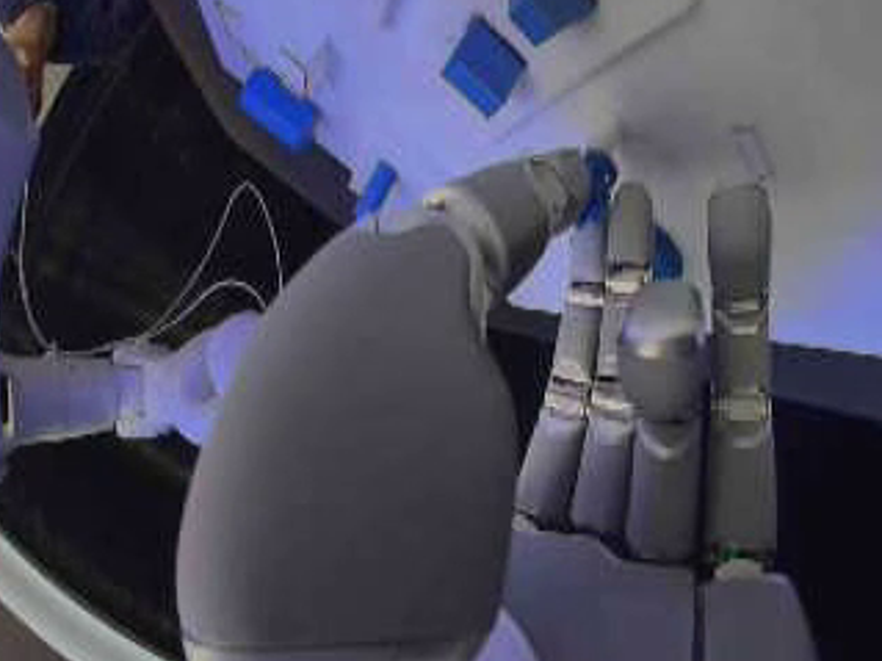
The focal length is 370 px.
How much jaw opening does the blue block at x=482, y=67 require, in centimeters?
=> My estimate is 2 cm.
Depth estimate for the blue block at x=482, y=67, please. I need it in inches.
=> Maybe 4 in.
